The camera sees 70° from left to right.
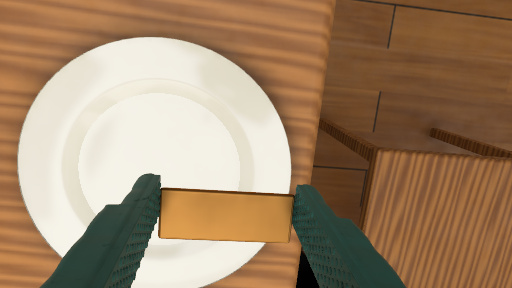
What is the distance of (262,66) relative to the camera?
1.176ft

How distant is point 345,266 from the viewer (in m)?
0.127

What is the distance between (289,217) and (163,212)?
0.070 meters

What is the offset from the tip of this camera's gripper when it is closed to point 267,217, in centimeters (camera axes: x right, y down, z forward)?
(2.2, 1.0, 0.1)

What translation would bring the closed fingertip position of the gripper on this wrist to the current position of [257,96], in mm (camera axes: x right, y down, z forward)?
(17, -76, 144)

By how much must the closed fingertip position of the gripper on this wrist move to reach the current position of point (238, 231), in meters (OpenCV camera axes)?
(0.006, 0.018, 0.001)

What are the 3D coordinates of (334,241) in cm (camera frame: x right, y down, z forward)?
(3.0, 3.8, 14.2)

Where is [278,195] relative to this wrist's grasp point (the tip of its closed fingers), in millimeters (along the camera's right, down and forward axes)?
(28, -2, -1)

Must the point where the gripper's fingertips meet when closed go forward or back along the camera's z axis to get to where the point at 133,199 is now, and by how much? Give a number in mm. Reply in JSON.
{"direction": "back", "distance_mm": 46}

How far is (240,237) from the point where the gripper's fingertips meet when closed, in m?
0.023

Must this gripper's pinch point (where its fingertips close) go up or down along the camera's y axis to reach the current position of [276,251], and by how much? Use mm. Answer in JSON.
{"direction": "down", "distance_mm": 87}

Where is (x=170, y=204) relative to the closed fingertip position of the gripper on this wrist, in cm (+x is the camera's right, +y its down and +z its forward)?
(-3.1, 0.2, -0.6)

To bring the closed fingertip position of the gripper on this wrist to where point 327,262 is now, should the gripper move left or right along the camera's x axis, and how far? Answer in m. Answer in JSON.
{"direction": "right", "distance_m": 0.043}

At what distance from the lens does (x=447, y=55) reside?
3.786 feet

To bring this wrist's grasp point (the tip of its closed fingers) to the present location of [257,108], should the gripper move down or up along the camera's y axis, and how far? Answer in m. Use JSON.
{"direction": "up", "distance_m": 0.065}

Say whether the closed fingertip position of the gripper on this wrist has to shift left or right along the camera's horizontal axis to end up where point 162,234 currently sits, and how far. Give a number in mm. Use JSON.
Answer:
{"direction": "left", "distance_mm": 36}

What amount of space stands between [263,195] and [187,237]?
0.048 metres

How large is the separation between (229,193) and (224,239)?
27mm

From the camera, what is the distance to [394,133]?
119.5 cm

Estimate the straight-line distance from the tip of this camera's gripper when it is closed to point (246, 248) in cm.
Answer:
19.5
